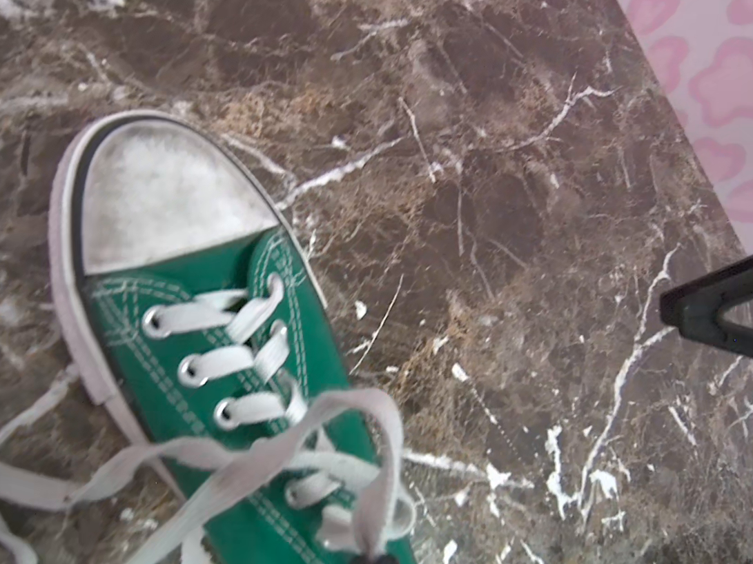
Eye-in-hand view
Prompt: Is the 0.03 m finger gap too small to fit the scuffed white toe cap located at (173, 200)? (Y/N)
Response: Y

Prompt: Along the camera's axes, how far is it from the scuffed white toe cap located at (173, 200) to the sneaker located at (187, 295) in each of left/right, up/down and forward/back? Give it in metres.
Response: 0.007 m to the right, 0.030 m down, 0.007 m back

